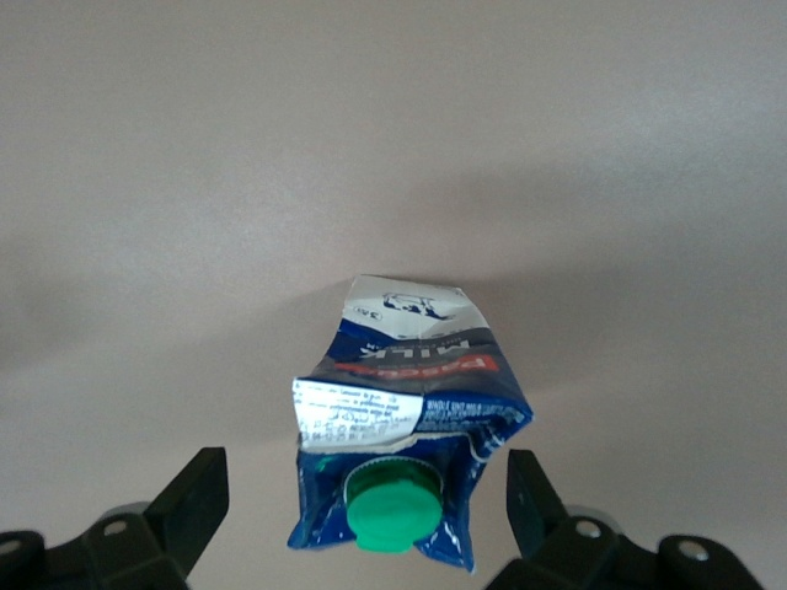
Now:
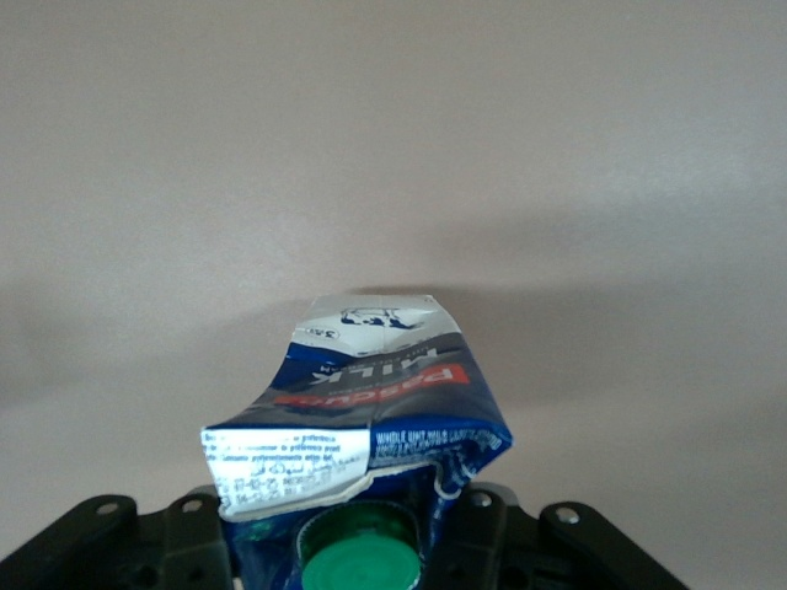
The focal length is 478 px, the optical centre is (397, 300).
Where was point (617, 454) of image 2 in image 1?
[656, 395]
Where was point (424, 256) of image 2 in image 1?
[444, 190]
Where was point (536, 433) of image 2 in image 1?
[569, 377]
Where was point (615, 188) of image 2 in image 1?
[654, 105]
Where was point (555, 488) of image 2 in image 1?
[589, 434]
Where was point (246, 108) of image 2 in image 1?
[239, 32]
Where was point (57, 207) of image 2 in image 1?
[40, 155]
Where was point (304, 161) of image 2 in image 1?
[307, 90]
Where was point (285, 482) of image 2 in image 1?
moved
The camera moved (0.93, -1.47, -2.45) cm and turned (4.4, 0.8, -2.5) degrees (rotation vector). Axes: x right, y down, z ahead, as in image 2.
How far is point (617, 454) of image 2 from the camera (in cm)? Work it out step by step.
Match in image 1: (656, 395)
Lens distortion: small
Without the rotation = (656, 395) rotated by (-4.4, -0.8, 2.5) degrees = (647, 444)
Parallax in x = 647 − 617 = 30 px
Pixels from centre = 647 − 397 = 250 px
Depth = (focal length × move right − pixels from centre × move ahead) / parallax = (478 × 0.93 − 250 × (-2.45)) / 30 = (444.54 − (-612.5)) / 30 = 1057.04 / 30 = 35.2 cm
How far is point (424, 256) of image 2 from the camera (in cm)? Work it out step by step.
Match in image 1: (444, 190)
Lens distortion: small
Without the rotation = (444, 190) rotated by (-4.4, -0.8, 2.5) degrees = (441, 230)
Parallax in y = 230 − 256 = -26 px
Pixels from centre = 230 − 300 = -70 px
Depth = (focal length × move down − pixels from centre × move ahead) / parallax = (478 × (-1.47) − (-70) × (-2.45)) / (-26) = (-702.66 − 171.5) / (-26) = -874.16 / (-26) = 33.6 cm
